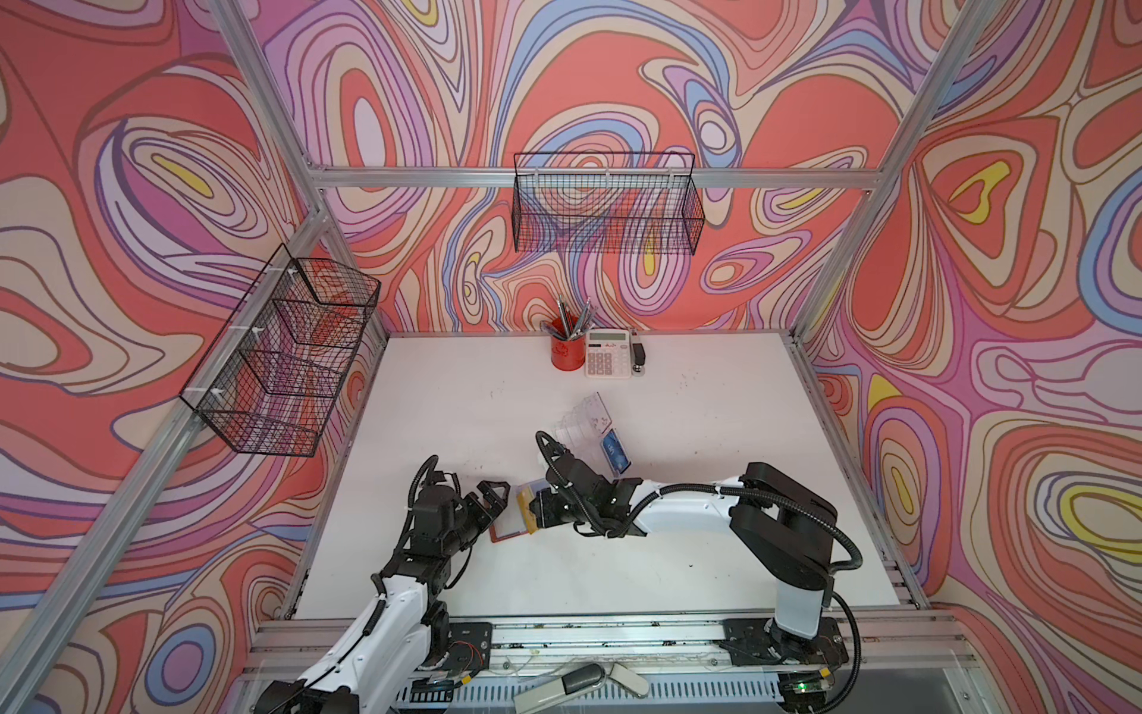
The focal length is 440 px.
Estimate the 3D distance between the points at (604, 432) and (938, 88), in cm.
88.9
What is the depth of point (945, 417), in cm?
78.1
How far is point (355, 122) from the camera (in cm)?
86.0
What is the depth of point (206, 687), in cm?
65.0
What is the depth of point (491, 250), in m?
1.080
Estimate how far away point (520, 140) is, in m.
0.899
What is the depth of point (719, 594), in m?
0.816
